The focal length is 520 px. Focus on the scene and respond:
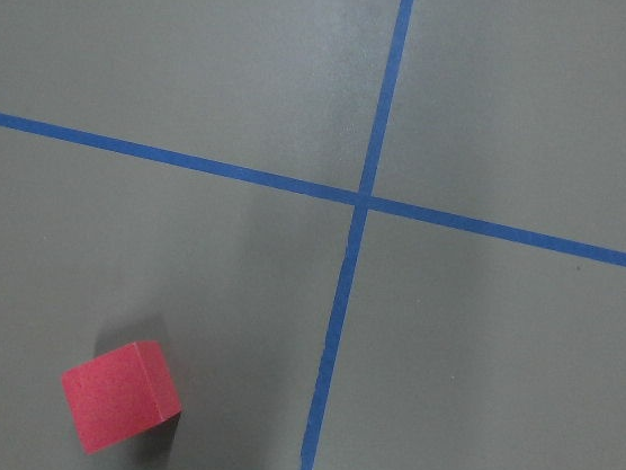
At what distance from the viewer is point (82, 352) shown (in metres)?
0.36

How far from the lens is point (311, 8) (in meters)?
0.41

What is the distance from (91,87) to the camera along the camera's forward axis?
39.7cm

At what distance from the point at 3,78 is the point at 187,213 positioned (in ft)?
0.60

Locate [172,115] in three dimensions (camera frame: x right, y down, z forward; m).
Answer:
(-0.108, -0.092, 0.395)

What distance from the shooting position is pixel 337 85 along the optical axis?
1.322 ft

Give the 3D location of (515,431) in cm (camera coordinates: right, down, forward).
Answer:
(13.8, 13.4, 36.3)

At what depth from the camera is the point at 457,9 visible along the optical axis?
417mm

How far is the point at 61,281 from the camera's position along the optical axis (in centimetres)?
37.2

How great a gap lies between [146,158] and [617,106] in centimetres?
36.4

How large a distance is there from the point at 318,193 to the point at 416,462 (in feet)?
0.65

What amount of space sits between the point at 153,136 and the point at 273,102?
0.10 metres

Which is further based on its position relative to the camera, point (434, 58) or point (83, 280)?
point (434, 58)

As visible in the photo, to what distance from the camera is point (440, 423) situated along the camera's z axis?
1.187 ft

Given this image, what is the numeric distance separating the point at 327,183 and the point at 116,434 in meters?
0.22

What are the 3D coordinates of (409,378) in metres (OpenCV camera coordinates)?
(0.067, 0.099, 0.366)

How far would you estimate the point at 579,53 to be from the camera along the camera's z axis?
41.3cm

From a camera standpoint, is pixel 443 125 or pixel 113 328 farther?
pixel 443 125

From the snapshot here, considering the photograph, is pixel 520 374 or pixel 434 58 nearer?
pixel 520 374

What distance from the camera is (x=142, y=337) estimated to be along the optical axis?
36.7 centimetres

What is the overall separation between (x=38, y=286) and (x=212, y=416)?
0.512 ft
